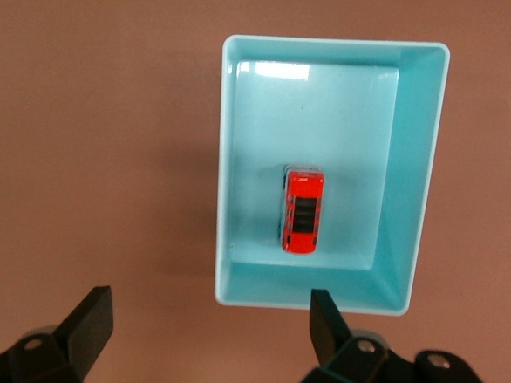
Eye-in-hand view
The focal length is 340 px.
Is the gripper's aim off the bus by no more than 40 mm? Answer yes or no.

no

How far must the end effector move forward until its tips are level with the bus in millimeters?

274 mm

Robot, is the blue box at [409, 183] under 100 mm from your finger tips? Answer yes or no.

no

